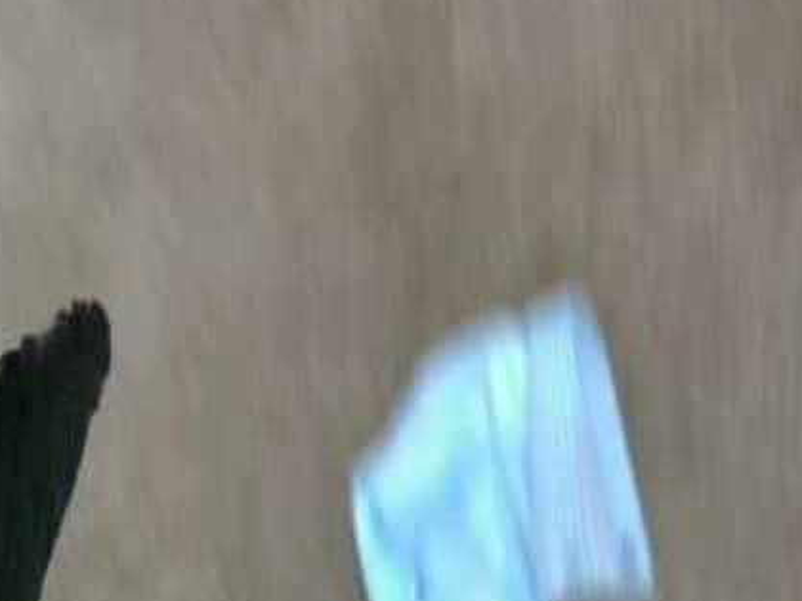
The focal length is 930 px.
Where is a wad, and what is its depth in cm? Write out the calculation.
Position in the image: (501, 529)
Opposite edges: (365, 588), (646, 529)
Apparent size = √((646 - 365)² + (588 - 529)²) = 287 px
True size ≈ 9.0 cm
Depth = focal length · true size / apparent size = 930 · 9.0 / 287 = 29.2 cm
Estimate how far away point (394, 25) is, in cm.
33.6
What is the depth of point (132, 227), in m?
0.322
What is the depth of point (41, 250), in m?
0.321
